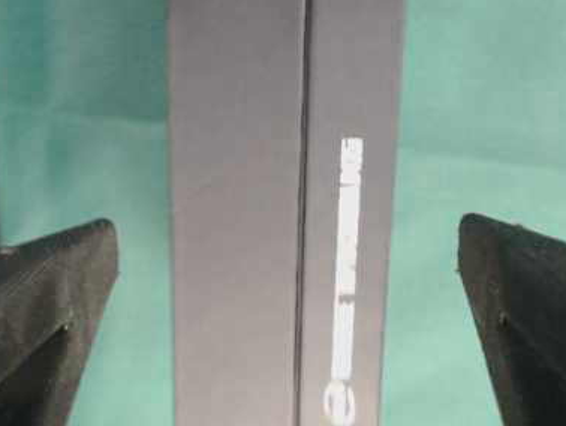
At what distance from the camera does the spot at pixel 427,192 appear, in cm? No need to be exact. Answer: 32cm.
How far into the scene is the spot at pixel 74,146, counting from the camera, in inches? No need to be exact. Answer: 12in.
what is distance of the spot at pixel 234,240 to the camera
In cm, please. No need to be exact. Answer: 23cm.
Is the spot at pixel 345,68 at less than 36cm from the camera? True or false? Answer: True.
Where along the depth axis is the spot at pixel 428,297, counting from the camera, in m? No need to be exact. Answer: 0.33m.
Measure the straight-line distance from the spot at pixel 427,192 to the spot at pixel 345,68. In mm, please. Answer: 115mm.
